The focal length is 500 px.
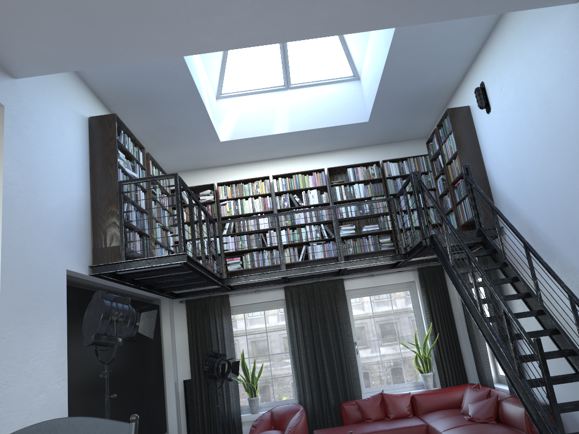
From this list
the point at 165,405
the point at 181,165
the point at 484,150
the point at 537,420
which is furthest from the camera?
the point at 181,165

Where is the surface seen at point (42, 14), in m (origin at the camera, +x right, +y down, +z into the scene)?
(-1.62, -1.20, 3.29)

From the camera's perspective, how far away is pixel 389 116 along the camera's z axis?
7.38 metres

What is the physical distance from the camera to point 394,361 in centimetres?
765

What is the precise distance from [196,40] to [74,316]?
2.78 meters

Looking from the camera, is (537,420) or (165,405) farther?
(165,405)

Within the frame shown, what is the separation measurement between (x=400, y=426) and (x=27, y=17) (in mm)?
5974

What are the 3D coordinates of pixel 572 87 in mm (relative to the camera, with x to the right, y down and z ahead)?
(2367, -912, 4190)

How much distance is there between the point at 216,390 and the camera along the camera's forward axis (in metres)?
6.86

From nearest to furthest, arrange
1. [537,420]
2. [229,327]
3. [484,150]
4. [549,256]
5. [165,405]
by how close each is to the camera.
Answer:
[537,420] < [549,256] < [484,150] < [165,405] < [229,327]

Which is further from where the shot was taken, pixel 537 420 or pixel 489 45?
pixel 489 45

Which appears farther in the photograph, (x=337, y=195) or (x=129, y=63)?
(x=337, y=195)

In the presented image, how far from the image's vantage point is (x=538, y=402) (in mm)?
3761

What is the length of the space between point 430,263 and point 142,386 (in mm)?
4559

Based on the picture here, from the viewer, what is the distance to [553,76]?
14.6 ft

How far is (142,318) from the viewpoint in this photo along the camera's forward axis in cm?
363

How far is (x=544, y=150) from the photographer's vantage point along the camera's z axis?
478cm

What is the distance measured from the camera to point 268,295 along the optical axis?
25.8 feet

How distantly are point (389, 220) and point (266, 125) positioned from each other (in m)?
2.42

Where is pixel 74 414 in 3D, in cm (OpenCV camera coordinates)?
(-189, 192, 442)

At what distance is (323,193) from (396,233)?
5.22ft

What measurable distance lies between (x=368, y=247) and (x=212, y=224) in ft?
7.97

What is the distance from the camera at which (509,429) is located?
5324 millimetres
